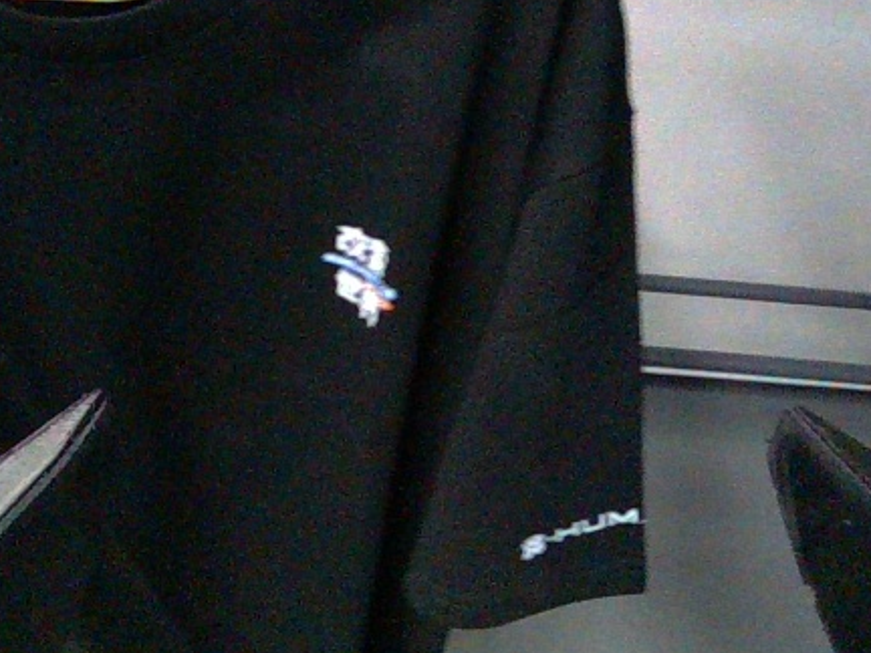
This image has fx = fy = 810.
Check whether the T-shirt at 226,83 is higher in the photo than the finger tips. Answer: Yes
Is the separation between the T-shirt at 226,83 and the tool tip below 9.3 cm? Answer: No
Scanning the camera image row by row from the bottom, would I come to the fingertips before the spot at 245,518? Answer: No
